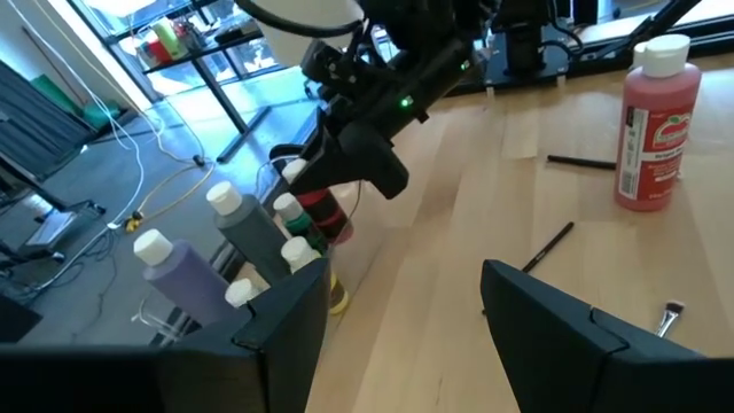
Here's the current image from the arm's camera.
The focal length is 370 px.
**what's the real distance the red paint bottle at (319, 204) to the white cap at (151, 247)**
about 6.6 in

